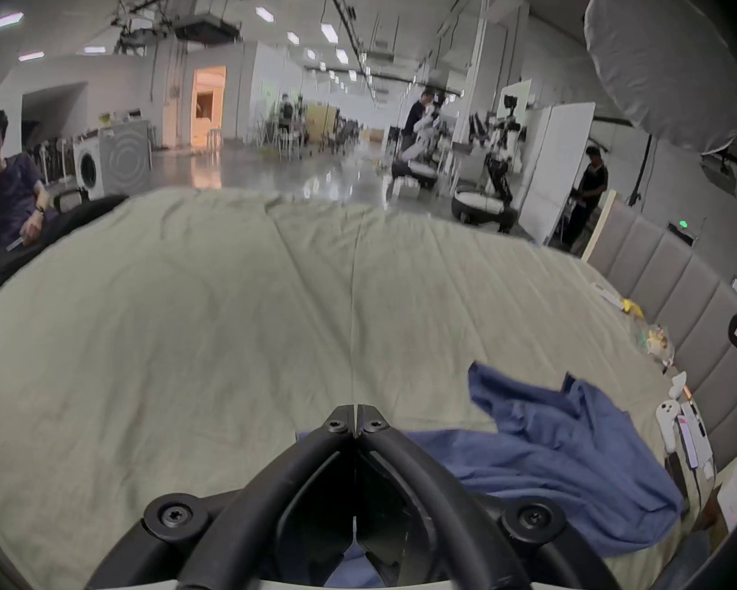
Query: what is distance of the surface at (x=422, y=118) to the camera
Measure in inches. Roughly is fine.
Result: about 129 in
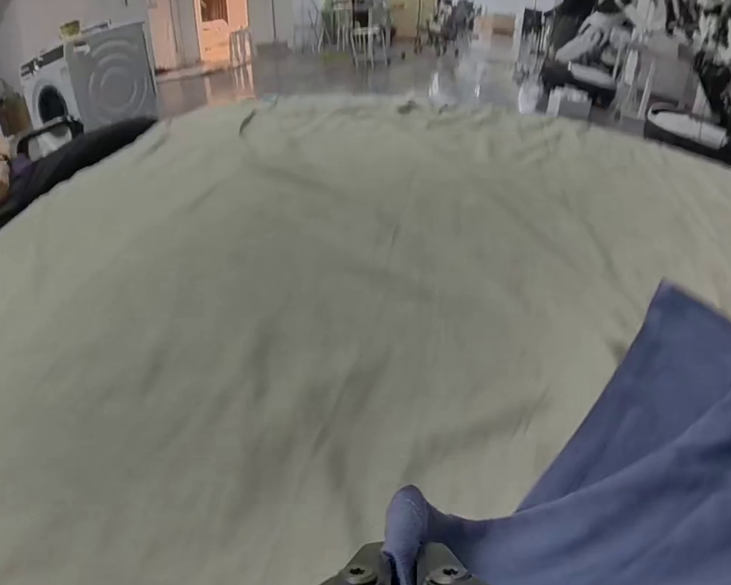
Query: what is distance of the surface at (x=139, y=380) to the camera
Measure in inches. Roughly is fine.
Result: about 11 in
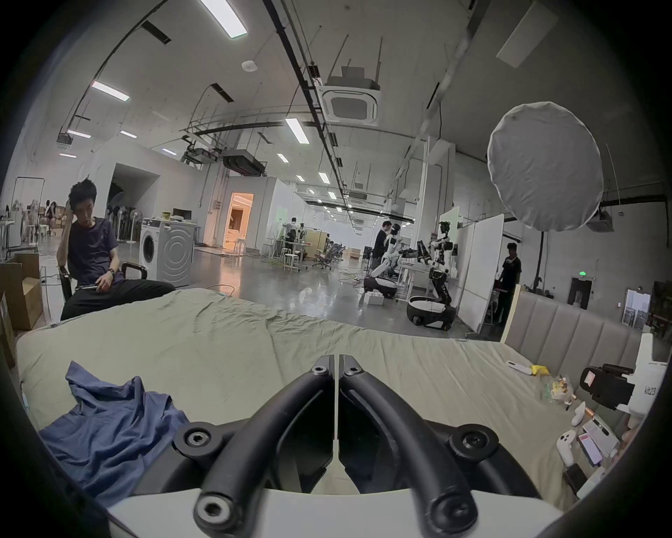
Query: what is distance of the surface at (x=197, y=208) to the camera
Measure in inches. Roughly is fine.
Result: about 239 in
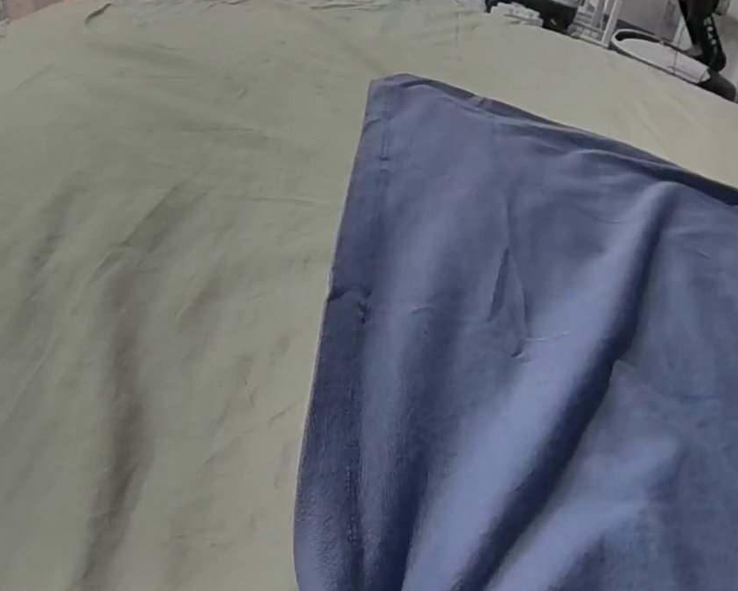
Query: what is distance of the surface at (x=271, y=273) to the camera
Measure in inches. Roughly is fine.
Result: about 9 in
